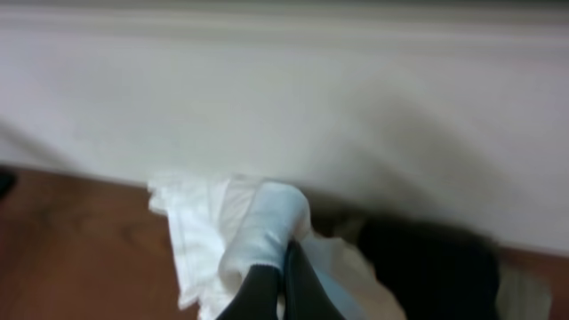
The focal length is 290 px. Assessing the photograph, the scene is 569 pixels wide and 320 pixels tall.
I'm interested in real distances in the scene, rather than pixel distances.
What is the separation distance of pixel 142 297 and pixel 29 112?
382mm

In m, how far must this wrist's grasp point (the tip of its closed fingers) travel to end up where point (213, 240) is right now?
0.444

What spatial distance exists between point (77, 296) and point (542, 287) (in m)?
0.712

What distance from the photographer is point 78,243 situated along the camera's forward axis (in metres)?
0.549

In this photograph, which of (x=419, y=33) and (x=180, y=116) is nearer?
(x=419, y=33)

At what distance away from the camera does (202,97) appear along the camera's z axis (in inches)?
15.33

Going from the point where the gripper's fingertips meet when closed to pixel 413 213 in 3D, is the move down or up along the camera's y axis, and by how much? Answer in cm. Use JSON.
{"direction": "down", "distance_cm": 6.1}

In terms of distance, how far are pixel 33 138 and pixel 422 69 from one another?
708 millimetres

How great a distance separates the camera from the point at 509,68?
0.899 ft

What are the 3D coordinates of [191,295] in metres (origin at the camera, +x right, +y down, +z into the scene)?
(-0.148, 0.225, 0.471)

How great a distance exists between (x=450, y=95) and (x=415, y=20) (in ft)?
0.299

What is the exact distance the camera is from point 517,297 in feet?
1.249

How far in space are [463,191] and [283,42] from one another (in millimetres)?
341

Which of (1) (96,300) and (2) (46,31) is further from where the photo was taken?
(1) (96,300)

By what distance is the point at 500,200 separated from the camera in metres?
0.422

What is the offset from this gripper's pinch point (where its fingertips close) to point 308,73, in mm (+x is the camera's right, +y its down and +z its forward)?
(30, -131, 231)

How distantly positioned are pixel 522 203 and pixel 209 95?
1.551ft

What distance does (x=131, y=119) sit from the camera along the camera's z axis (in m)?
0.460

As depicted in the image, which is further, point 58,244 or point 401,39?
point 58,244

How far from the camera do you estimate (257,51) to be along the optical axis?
1.045 feet

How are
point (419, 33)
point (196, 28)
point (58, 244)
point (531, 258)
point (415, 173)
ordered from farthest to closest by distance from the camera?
point (58, 244)
point (531, 258)
point (415, 173)
point (196, 28)
point (419, 33)

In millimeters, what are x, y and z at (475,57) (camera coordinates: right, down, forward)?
(185, -97, 274)

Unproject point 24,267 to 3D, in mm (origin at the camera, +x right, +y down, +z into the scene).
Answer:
(-473, 199, 525)

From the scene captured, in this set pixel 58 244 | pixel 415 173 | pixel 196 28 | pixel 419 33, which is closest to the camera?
pixel 419 33

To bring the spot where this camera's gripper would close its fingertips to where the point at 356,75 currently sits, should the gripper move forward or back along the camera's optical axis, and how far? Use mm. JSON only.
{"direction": "forward", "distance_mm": 220}

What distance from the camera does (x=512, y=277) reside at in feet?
1.297

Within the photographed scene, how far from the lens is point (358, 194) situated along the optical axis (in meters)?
0.488
